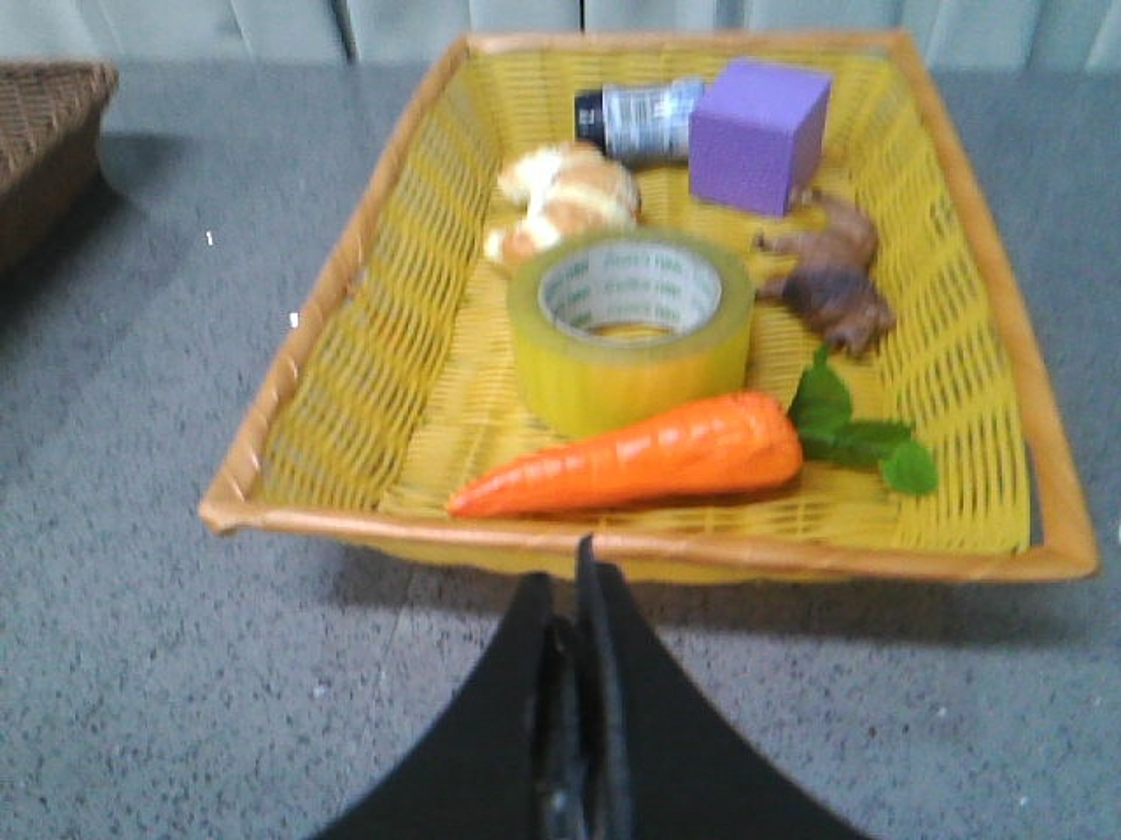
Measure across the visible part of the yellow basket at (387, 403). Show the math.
Actual size ≈ 29.2 cm
Edge pixels: (304, 309), (1024, 305)
Size in the image = √((1024 − 304)² + (309 − 305)²) = 720 px
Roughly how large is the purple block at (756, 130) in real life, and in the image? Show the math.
Actual size ≈ 8.2 cm
Edge pixels: (744, 209), (767, 63)
Size in the image = √((767 − 744)² + (209 − 63)²) = 148 px
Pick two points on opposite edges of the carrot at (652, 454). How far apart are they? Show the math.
Actual size ≈ 12.8 cm
Edge pixels: (468, 483), (795, 433)
Size in the image = √((795 − 468)² + (483 − 433)²) = 331 px
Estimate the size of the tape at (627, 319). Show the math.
Actual size ≈ 10.7 cm
Edge pixels: (516, 355), (751, 288)
Size in the image = √((751 − 516)² + (355 − 288)²) = 244 px
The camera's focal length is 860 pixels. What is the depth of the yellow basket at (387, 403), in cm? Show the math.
Depth = focal length × actual size ÷ size in the image = 860 × 29.2 ÷ 720 = 34.9 cm
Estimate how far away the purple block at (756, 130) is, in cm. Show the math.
Depth = focal length × actual size ÷ size in the image = 860 × 8.2 ÷ 148 = 47.6 cm
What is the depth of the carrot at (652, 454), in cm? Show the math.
Depth = focal length × actual size ÷ size in the image = 860 × 12.8 ÷ 331 = 33.3 cm
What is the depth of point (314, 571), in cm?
35.3
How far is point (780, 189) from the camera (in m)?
0.47
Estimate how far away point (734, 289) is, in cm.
37.7
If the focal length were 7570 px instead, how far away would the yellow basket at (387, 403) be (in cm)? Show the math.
Depth = focal length × actual size ÷ size in the image = 7570 × 29.2 ÷ 720 = 307.0 cm
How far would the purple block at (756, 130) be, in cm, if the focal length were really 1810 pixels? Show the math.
Depth = focal length × actual size ÷ size in the image = 1810 × 8.2 ÷ 148 = 100.3 cm
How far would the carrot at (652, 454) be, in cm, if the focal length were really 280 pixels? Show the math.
Depth = focal length × actual size ÷ size in the image = 280 × 12.8 ÷ 331 = 10.8 cm
